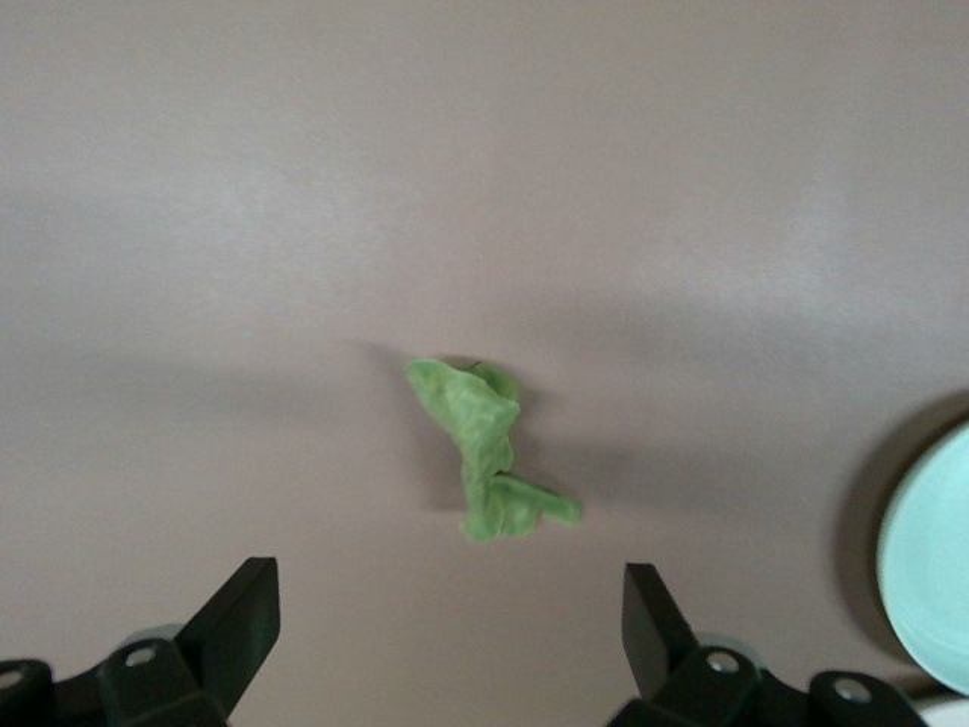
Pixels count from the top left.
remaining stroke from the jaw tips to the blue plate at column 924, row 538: 19.8cm.
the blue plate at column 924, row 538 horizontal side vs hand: Right.
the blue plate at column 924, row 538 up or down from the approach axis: Down.
